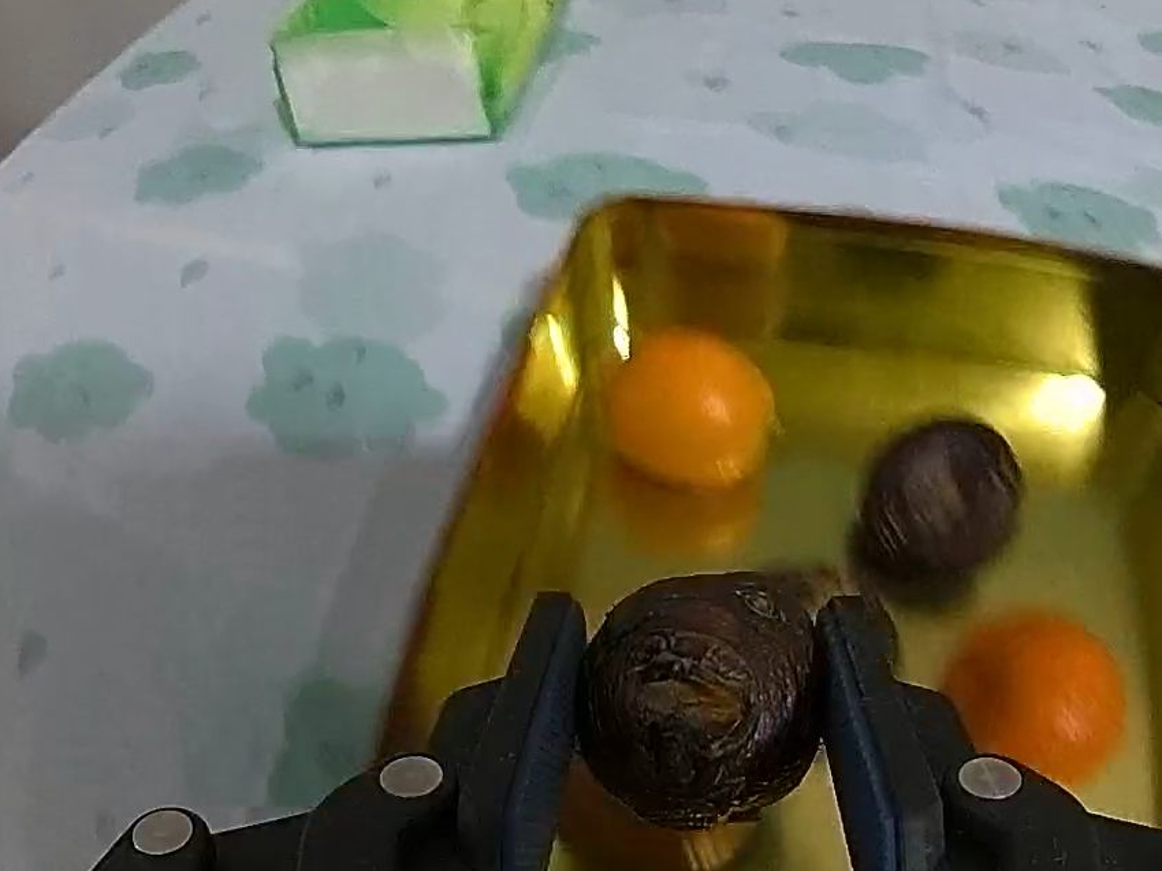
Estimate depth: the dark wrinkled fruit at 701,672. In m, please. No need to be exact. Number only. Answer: 0.10
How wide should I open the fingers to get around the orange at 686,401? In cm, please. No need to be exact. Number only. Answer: 4
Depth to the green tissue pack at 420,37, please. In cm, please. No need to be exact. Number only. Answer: 28
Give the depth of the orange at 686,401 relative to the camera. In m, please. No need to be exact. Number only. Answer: 0.19
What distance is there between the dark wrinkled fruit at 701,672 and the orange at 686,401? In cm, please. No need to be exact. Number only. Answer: 9
